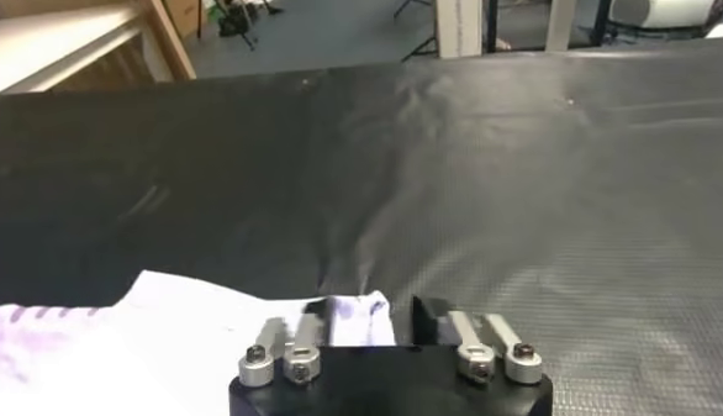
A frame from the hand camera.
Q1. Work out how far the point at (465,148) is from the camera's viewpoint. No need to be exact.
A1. 34 cm.

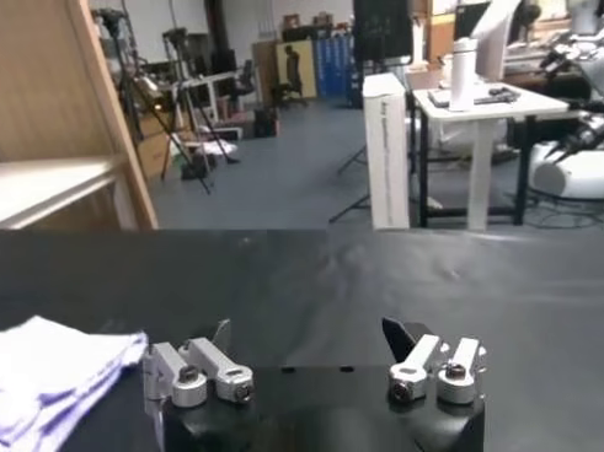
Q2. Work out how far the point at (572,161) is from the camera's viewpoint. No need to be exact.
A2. 235 cm.

